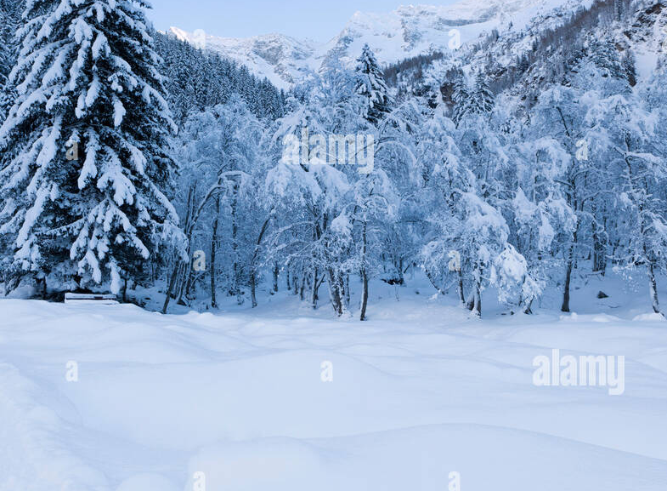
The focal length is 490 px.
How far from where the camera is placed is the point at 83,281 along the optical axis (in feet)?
54.7

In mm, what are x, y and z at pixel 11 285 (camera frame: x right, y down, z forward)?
(-11923, 1422, 18243)

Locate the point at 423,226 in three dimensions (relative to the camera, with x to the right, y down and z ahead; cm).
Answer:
(431, -96, 2348)

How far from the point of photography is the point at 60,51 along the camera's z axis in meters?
16.1

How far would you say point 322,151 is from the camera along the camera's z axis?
1879 centimetres

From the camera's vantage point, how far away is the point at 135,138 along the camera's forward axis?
18.2 meters

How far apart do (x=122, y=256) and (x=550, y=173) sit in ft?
57.1

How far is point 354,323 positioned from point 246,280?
24.3 meters

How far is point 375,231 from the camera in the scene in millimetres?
20439

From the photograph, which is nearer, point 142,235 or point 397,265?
point 142,235

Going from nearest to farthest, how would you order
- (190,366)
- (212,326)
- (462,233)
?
1. (190,366)
2. (212,326)
3. (462,233)

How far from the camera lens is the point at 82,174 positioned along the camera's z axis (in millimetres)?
15913

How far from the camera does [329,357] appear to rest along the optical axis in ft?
25.5

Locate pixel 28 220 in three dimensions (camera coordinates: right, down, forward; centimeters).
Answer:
(-993, -84, 1580)

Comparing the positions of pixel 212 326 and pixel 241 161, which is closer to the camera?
pixel 212 326

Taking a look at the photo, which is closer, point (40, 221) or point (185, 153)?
point (40, 221)

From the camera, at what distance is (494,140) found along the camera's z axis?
2088cm

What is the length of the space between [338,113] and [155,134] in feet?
24.4

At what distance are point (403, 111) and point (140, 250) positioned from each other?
12.7 meters

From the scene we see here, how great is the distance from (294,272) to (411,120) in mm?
10941

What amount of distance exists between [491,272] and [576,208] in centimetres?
774

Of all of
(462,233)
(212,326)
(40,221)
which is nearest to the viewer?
(212,326)

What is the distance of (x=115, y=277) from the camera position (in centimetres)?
1636
